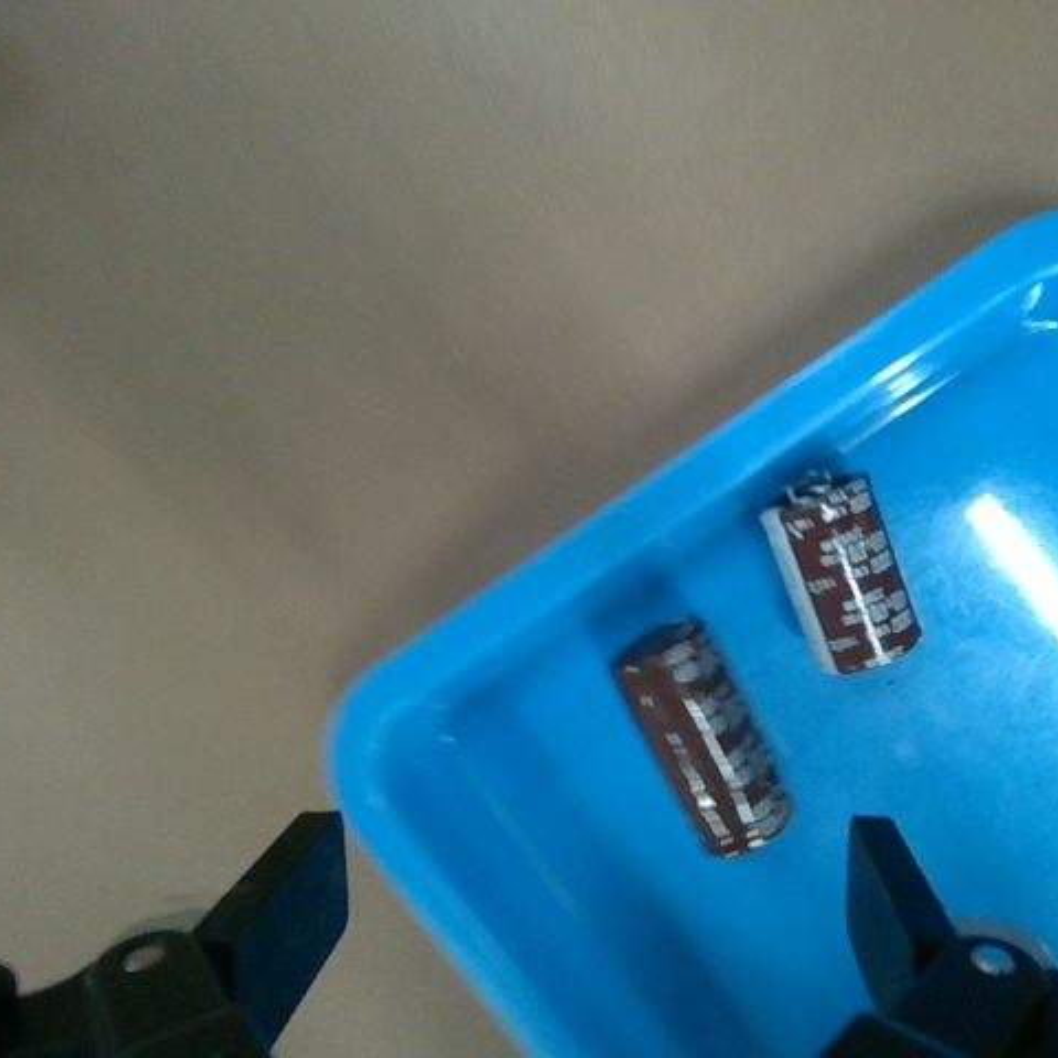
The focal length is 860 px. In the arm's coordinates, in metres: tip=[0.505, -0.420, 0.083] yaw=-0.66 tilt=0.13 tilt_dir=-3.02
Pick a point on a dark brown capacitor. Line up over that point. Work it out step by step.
Dark brown capacitor: at (691, 710)
Going straight down, the gripper lands at: (634, 729)
Offset right in the picture ≈ 0.015 m
Offset up in the picture ≈ 0.007 m
Picture right, in the arm's axes = (cos(yaw), sin(yaw)) = (cos(-0.66), sin(-0.66)) = (0.790, -0.613)
Picture up, in the arm's axes = (-sin(yaw), cos(yaw)) = (0.613, 0.790)
Move = offset right * picture right + offset up * picture up = 0.015 * (0.790, -0.613) + 0.007 * (0.613, 0.790) = (0.016, -0.004) m
New position = tip + move = (0.505, -0.420) + (0.016, -0.004) = (0.521, -0.424) m
Distance to move = sqrt(0.016^2 + (-0.004)^2) = 0.016 m
Lined up before moving (within 0.02 m)? 0.016 < 0.02, so yes
